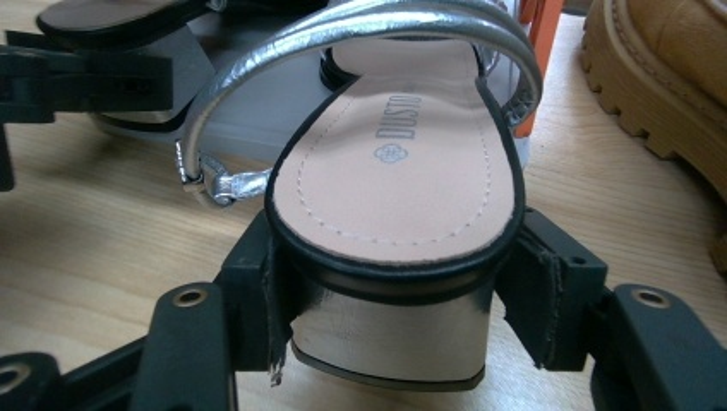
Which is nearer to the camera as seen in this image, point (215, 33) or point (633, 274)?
point (633, 274)

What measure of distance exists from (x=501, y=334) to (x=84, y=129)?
0.24 m

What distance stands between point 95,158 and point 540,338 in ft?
0.72

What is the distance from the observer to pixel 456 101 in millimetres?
108

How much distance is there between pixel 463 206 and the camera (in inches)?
2.94

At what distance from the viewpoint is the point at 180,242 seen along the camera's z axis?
0.525 feet

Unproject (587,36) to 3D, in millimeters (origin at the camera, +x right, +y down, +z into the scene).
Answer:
(131, -99, 217)

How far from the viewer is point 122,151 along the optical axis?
7.76 inches

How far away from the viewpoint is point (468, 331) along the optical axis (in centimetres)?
7.7

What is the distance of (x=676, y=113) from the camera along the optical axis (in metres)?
0.16

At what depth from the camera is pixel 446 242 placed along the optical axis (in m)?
0.07

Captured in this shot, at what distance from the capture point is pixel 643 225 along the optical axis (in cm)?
15.3

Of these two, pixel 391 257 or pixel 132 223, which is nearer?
pixel 391 257

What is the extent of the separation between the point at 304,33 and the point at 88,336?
0.14 m

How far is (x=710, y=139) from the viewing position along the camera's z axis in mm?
142

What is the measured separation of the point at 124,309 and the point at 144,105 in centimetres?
8.5

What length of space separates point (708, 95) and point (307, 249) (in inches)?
6.76

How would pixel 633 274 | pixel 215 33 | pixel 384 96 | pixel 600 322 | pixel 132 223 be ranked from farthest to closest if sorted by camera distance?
1. pixel 215 33
2. pixel 132 223
3. pixel 633 274
4. pixel 384 96
5. pixel 600 322

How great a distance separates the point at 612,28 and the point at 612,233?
0.12m

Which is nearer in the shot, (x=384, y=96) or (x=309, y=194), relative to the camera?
(x=309, y=194)

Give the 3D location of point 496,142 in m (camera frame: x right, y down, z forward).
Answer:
(0.032, -0.015, 0.090)

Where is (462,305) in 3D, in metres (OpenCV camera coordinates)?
(0.019, 0.019, 0.072)

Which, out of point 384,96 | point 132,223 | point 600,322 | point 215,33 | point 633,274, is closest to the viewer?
point 600,322
